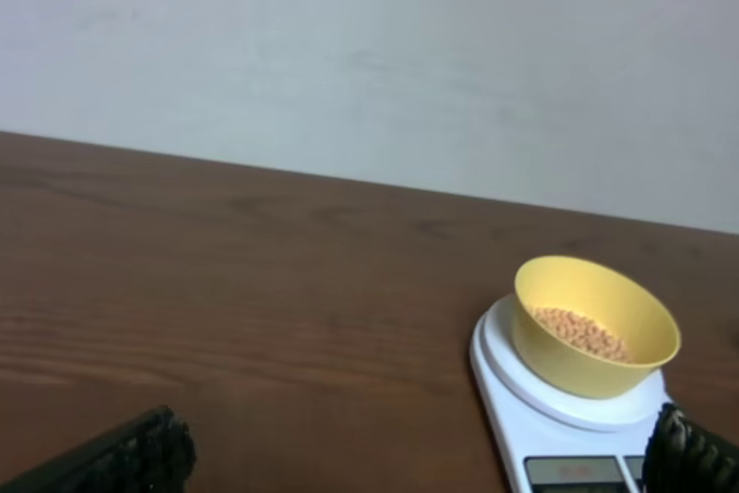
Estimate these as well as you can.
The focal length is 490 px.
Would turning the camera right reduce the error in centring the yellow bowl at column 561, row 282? yes
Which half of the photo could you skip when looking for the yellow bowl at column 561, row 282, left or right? left
